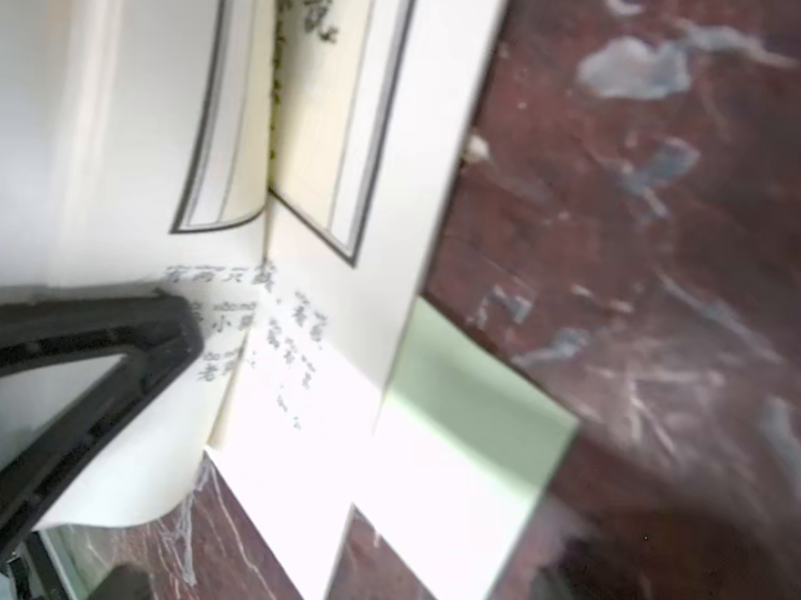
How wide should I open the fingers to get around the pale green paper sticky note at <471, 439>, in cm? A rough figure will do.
3 cm.
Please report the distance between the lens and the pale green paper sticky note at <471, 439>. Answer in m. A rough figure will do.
0.10 m.
